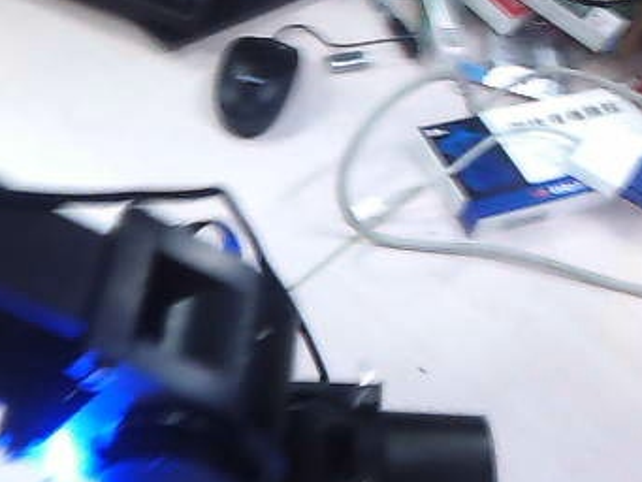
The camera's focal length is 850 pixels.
Q: How much is the width of the black mouse? No need to be exact. Don't use digits.
A: six centimetres
Q: How far away from the viewer does the black mouse sit? No need to be exact. Don't use digits.
A: sixty-five centimetres
